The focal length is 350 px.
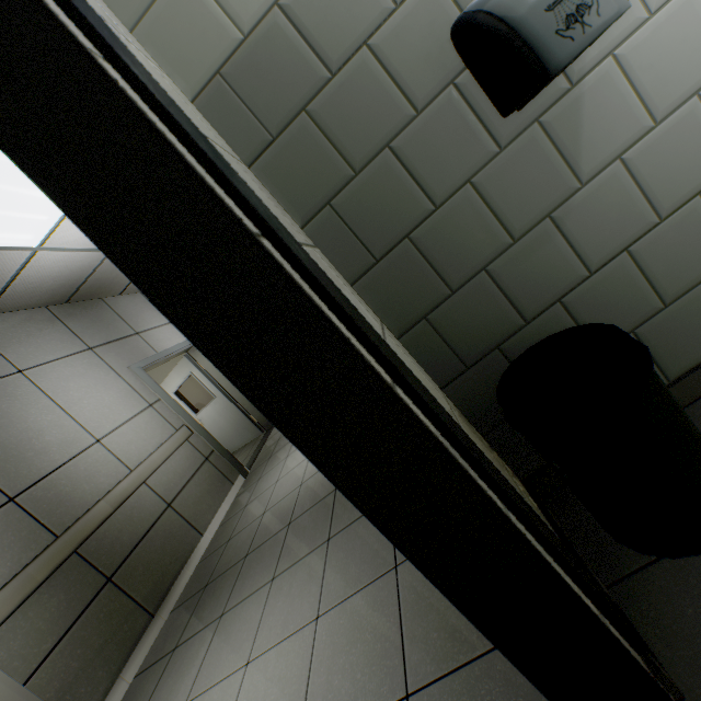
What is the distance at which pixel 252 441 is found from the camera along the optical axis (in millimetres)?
6906

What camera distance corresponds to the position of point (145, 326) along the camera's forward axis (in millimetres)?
5508

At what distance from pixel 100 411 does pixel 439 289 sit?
420 centimetres

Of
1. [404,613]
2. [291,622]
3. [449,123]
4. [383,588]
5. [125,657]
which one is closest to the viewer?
[449,123]

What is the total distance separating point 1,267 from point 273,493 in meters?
3.30

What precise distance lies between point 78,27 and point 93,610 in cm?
367

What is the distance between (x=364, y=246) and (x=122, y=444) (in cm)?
394

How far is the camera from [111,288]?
16.7 ft

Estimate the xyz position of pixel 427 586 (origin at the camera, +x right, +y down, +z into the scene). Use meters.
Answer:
(0.31, 0.95, 1.42)

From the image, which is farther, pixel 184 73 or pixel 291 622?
pixel 291 622

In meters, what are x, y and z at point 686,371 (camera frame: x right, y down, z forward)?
(1.18, 0.07, 1.23)

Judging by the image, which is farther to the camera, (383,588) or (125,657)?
(125,657)

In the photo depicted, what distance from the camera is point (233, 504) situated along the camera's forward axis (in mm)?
4363

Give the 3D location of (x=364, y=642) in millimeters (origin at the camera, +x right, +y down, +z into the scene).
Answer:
(56, 1186, 1424)

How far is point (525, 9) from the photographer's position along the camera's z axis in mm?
829

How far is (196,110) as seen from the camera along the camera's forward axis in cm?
108

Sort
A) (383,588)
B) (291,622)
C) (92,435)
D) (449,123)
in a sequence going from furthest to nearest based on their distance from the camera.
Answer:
(92,435) → (291,622) → (383,588) → (449,123)

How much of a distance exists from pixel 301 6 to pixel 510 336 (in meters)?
1.20

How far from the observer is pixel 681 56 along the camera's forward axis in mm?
1001

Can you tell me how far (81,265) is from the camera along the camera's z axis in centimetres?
409

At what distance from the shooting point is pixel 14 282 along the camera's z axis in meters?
3.49

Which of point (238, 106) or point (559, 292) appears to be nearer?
point (238, 106)

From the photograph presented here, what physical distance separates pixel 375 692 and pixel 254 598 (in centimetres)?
134
